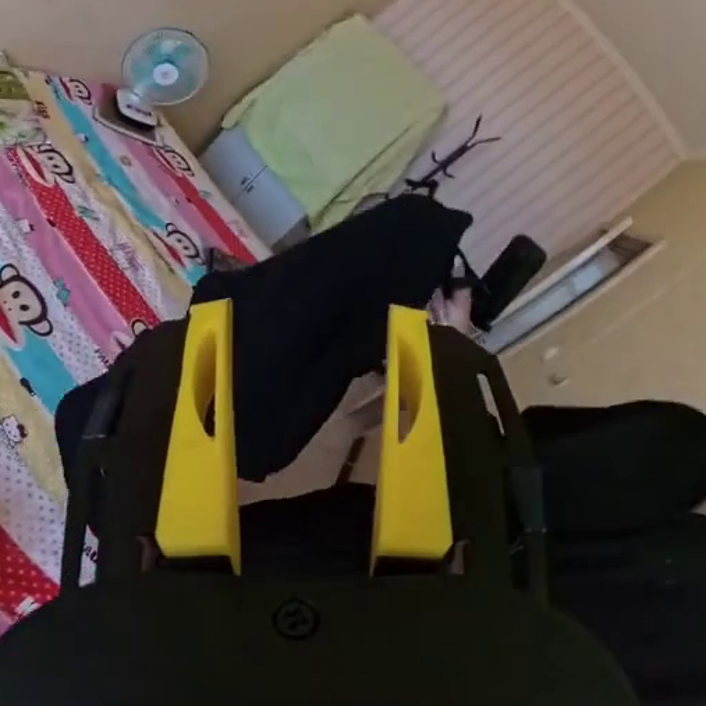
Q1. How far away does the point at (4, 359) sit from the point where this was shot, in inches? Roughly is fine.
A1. Close to 26 in.

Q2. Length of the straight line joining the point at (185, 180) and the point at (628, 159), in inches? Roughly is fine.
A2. It's about 117 in.

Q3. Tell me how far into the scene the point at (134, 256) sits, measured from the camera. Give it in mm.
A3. Somewhere near 1147 mm.

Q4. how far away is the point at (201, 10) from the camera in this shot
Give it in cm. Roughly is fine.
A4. 143 cm from the camera.

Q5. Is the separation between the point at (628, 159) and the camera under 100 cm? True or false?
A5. false

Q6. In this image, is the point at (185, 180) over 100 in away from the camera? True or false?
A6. false

